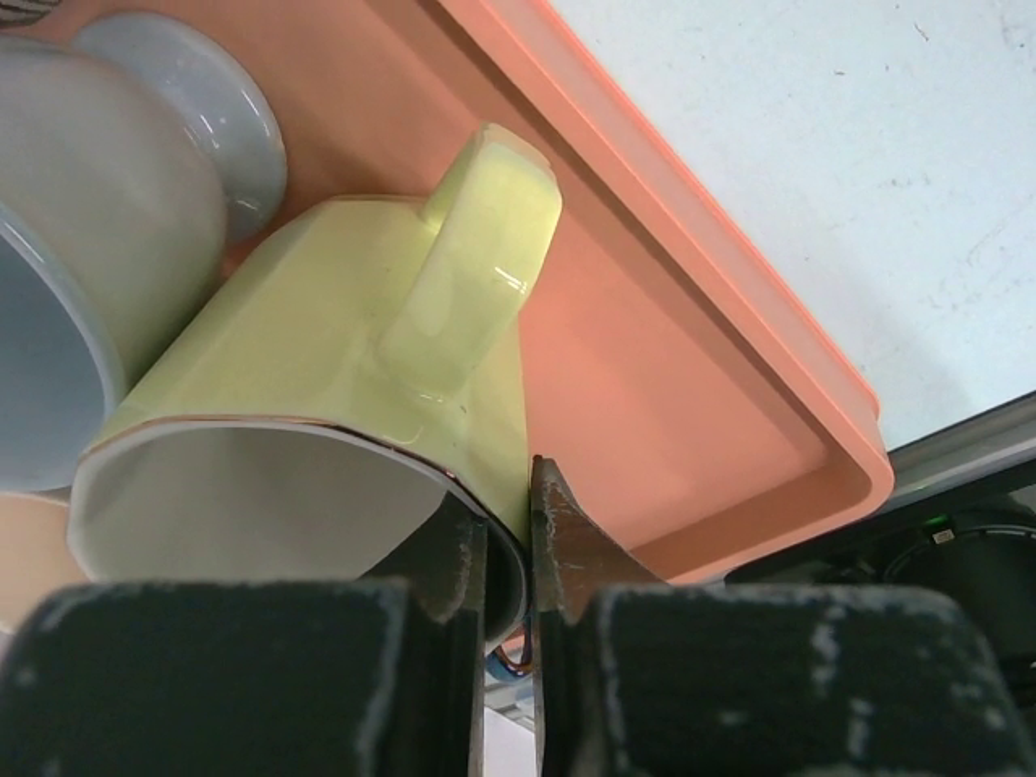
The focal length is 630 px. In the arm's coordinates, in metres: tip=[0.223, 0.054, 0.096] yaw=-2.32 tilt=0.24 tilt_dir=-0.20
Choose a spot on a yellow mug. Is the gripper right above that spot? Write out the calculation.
Yellow mug: at (340, 392)
Going straight down, the gripper lands at: (545, 310)
Gap right in the picture ≈ -0.024 m
Gap up in the picture ≈ 0.045 m (measured parallel to the ground, though from here the point appears below the landing spot)
Picture right, in the arm's axes = (cos(yaw), sin(yaw)) = (cos(-2.32), sin(-2.32)) = (-0.681, -0.732)
Picture up, in the arm's axes = (-sin(yaw), cos(yaw)) = (0.732, -0.681)
Move = gap right × picture right + gap up × picture up = -0.024 × (-0.681, -0.732) + 0.045 × (0.732, -0.681) = (0.049, -0.013) m
New position = tip + move = (0.223, 0.054) + (0.049, -0.013) = (0.272, 0.041) m
Distance to move = √(0.049² + (-0.013)²) = 0.051 m
Lined up (within 0.02 m)? 0.051 ≥ 0.02, so no
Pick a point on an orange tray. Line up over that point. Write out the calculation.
Orange tray: at (706, 424)
Going straight down, the gripper lands at: (545, 310)
Gap right in the picture ≈ 0.059 m
Gap up in the picture ≈ -0.045 m
Picture right, in the arm's axes = (cos(yaw), sin(yaw)) = (cos(-2.32), sin(-2.32)) = (-0.681, -0.732)
Picture up, in the arm's axes = (-sin(yaw), cos(yaw)) = (0.732, -0.681)
Move = gap right × picture right + gap up × picture up = 0.059 × (-0.681, -0.732) + (-0.045) × (0.732, -0.681) = (-0.073, -0.013) m
New position = tip + move = (0.223, 0.054) + (-0.073, -0.013) = (0.150, 0.041) m
Distance to move = √((-0.073)² + (-0.013)²) = 0.074 m
Already lined up (within 0.02 m)? 0.074 ≥ 0.02, so no
